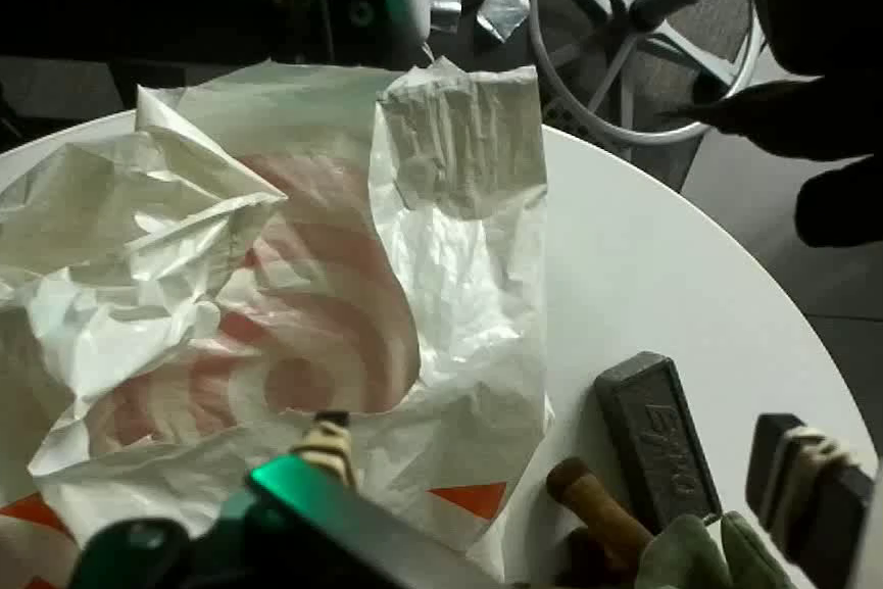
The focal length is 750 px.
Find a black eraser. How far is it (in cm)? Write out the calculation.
Pixel: (652, 443)
Edge pixels: (615, 453), (694, 428)
Size in pixels = sqrt((694 - 615)^2 + (453 - 428)^2) = 83 px
Actual size ≈ 5.6 cm
Depth = focal length * actual size / size in pixels = 750 * 5.6 / 83 = 50.6 cm
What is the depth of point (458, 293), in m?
0.33
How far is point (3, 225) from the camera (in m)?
0.38
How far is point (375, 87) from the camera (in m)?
0.44
